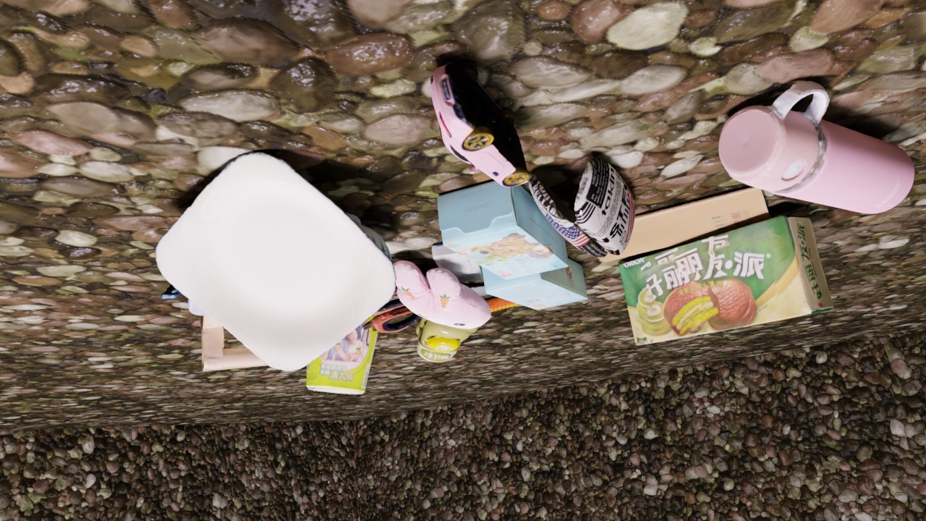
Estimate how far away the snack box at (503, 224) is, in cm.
66.1
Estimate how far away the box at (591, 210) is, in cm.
62.5
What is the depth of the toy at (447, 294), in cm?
80.8
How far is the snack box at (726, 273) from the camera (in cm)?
82.3
